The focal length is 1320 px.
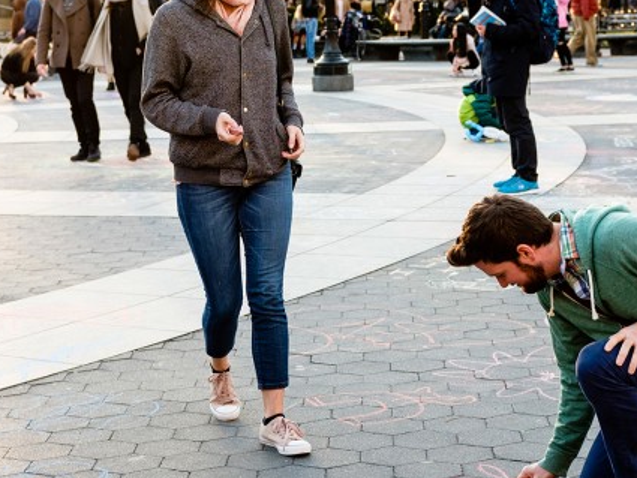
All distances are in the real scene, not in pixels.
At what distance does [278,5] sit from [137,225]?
15.2 feet

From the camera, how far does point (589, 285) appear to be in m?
3.53

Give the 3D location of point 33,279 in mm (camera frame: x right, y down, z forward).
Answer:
(-1590, 224, 7471)

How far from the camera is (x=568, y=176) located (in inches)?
407

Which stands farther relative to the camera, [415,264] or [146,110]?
[415,264]

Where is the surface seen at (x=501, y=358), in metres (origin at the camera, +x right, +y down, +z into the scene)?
(0.75, 0.49, 5.43)

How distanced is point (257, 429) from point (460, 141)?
27.3 ft

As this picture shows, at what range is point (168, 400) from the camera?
515 cm

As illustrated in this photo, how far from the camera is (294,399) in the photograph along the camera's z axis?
16.7 feet

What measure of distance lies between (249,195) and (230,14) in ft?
2.04

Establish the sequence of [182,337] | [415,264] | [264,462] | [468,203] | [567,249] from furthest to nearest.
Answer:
[468,203] → [415,264] → [182,337] → [264,462] → [567,249]

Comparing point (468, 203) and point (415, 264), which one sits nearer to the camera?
point (415, 264)

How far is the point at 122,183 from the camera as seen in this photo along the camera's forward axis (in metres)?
11.1

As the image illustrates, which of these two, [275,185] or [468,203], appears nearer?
[275,185]

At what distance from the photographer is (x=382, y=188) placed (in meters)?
10.1

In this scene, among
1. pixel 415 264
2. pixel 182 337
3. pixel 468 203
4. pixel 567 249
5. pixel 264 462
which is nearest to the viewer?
pixel 567 249

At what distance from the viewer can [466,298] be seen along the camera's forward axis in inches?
258

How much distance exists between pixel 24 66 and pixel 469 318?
40.6 ft

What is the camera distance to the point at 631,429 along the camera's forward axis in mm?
3509

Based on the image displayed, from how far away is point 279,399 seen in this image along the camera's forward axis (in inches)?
179

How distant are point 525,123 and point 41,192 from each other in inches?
157

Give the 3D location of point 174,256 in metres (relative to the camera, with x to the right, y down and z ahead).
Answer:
(-0.85, 0.11, 7.90)

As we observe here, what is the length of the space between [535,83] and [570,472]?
54.3 ft
